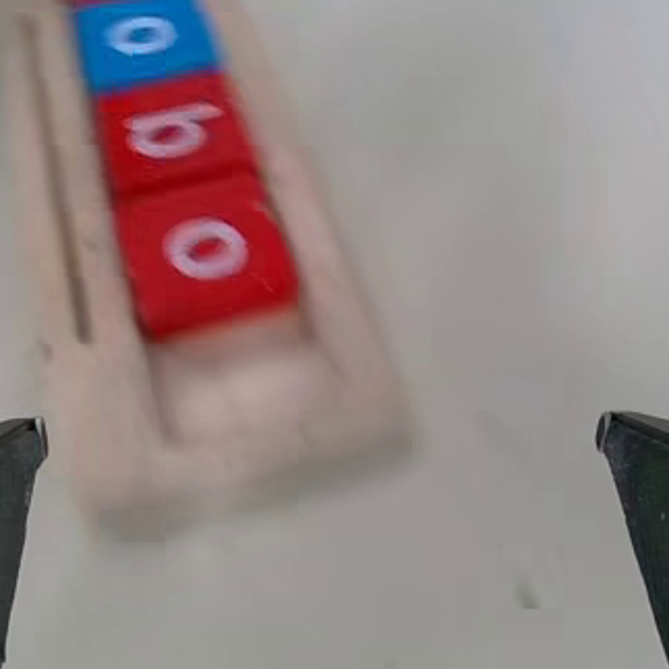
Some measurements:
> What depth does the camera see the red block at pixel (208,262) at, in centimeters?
Around 15.8 centimeters.
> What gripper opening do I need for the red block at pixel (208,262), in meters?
Around 0.031 meters.
